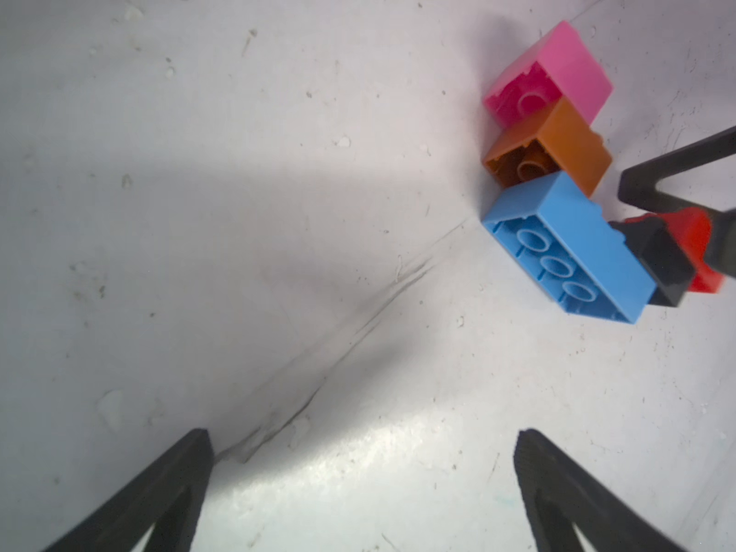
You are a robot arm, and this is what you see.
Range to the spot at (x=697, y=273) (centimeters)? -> 13.3 centimeters
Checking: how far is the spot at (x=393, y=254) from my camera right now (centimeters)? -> 12.2 centimeters
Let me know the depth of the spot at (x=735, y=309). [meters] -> 0.233 meters
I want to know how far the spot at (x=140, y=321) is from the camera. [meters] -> 0.092 meters
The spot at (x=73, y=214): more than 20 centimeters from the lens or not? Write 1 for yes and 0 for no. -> 0
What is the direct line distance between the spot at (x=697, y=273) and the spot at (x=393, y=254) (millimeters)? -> 132 millimeters
